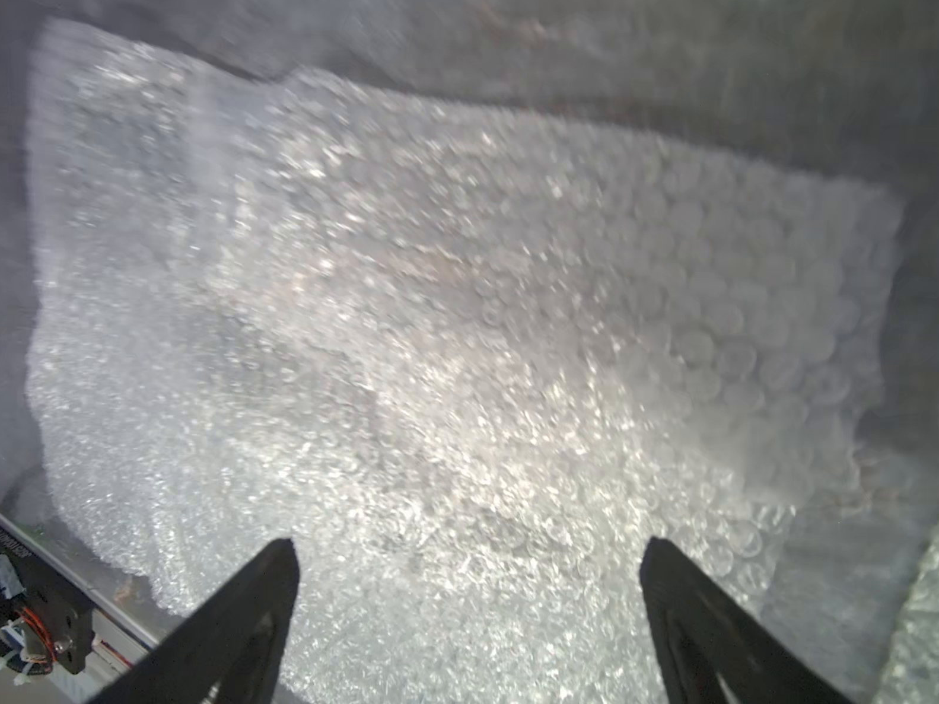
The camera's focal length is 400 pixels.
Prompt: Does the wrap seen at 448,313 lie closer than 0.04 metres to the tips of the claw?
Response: No.

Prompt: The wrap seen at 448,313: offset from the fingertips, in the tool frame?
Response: 0.008 metres left, 0.023 metres up, 0.088 metres forward.

